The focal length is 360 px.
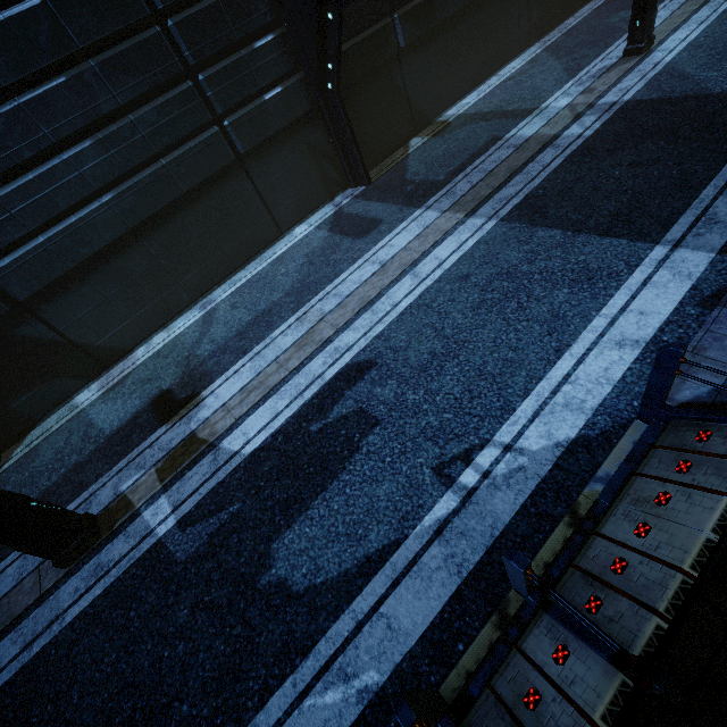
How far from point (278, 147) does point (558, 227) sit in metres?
7.48

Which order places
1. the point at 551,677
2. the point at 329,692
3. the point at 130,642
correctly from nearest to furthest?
the point at 551,677 < the point at 329,692 < the point at 130,642

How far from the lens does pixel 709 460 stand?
10.2 feet

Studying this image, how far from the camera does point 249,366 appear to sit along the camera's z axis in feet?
24.1

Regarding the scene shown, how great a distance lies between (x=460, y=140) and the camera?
10750 mm

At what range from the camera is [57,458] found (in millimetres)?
7676

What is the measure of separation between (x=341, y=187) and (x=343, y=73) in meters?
2.89

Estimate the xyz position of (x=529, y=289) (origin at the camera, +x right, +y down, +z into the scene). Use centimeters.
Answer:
(273, -122, 596)

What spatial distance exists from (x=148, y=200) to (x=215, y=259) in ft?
6.75

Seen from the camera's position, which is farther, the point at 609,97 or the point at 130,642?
the point at 609,97

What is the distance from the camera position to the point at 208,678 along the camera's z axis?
3969mm

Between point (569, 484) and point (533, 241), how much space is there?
4.59 metres

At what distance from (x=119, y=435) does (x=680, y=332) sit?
31.4 ft

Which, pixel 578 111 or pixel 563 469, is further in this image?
pixel 578 111

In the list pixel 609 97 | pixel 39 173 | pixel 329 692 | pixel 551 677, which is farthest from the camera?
pixel 609 97

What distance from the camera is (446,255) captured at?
7363 millimetres

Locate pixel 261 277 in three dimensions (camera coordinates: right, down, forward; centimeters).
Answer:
(-270, -228, 965)

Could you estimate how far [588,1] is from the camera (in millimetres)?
15102

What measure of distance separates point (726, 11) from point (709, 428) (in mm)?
13849

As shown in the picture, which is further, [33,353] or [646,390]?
[33,353]

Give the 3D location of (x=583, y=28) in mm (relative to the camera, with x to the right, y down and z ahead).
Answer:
(7974, -12137, 13188)

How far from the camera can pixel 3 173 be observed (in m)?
6.83

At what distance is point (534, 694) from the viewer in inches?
104
